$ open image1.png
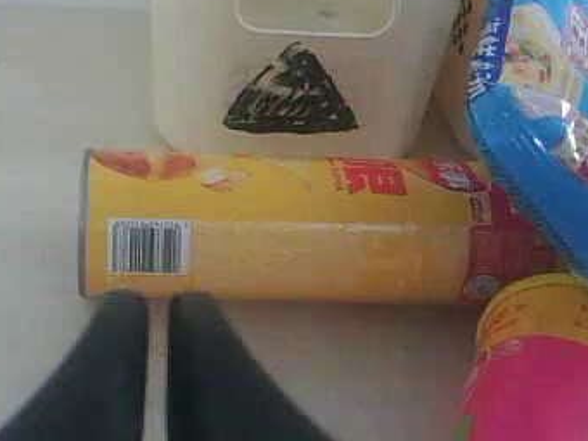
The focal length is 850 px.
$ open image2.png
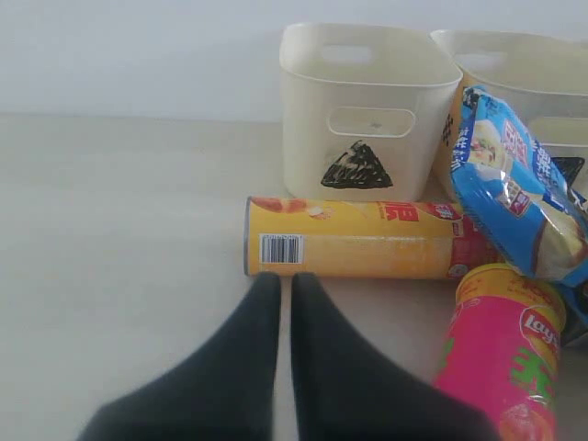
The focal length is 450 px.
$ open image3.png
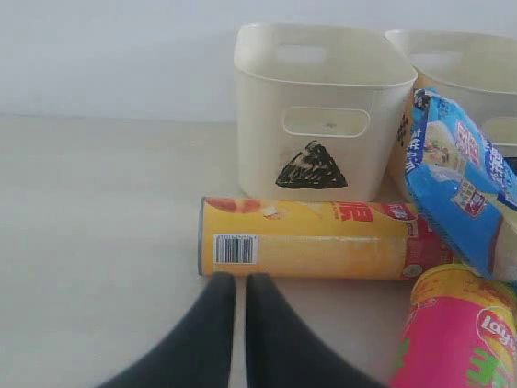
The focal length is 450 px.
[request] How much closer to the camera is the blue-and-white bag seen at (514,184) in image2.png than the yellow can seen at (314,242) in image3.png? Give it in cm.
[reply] 7.6
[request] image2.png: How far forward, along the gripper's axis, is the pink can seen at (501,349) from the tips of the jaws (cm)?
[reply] 10.4
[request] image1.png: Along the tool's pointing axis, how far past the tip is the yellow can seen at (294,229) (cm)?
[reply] 20.6
